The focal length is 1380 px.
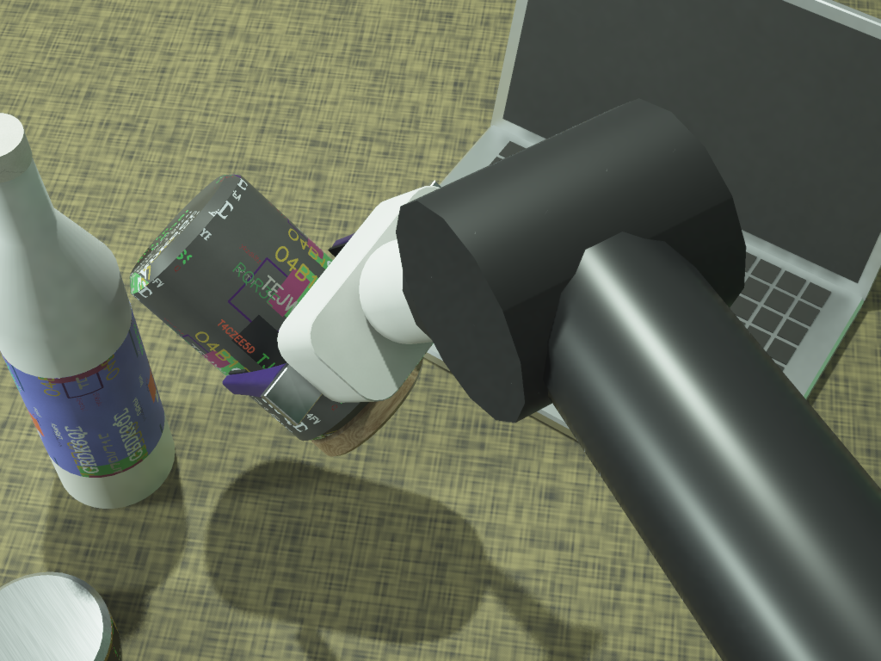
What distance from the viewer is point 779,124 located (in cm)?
92.6

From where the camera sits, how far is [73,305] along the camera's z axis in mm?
723

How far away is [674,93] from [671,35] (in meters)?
0.04

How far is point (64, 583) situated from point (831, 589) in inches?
22.33

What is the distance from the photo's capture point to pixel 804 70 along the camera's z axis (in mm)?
897

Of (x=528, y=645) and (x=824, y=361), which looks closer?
(x=528, y=645)

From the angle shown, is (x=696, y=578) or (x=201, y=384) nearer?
(x=696, y=578)

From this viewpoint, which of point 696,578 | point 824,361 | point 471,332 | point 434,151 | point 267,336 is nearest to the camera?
point 696,578

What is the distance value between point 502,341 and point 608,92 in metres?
0.58

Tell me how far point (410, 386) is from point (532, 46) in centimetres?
36.0

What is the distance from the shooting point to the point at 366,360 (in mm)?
592

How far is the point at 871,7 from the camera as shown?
1.15 meters

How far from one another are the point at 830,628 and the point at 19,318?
499 mm

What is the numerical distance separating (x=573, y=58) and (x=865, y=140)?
0.21m

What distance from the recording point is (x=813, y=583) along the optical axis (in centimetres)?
35.2

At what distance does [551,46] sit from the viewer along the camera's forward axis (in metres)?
0.99

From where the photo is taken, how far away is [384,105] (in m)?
1.08

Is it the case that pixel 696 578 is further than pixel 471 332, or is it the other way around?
pixel 471 332

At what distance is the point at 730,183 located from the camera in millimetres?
968

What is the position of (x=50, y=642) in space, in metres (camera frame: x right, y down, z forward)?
(-0.223, 0.178, 0.788)

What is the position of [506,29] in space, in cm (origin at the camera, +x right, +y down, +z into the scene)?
(5.4, -24.8, 113.5)

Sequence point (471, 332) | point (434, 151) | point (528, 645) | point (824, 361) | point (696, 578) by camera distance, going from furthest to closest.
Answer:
point (434, 151) > point (824, 361) > point (528, 645) > point (471, 332) > point (696, 578)

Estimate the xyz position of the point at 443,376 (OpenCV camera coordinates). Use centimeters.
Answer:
(0.2, 3.1, 93.5)
